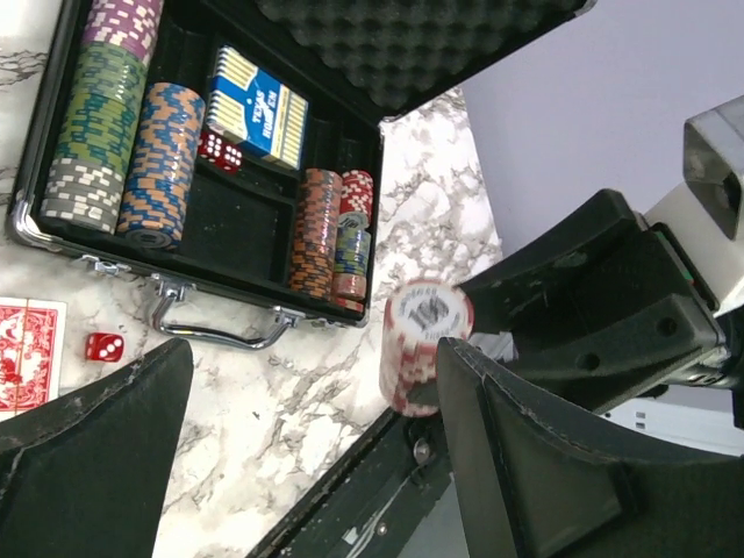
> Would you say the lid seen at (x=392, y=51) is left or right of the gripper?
It's right for the lid seen at (x=392, y=51).
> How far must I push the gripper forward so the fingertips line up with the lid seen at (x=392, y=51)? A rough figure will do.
I'd say 14 inches.
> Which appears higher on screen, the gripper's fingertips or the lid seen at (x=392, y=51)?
In the image, the lid seen at (x=392, y=51) appears higher than the gripper's fingertips.
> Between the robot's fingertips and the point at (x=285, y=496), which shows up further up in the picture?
The robot's fingertips are further up in the picture.
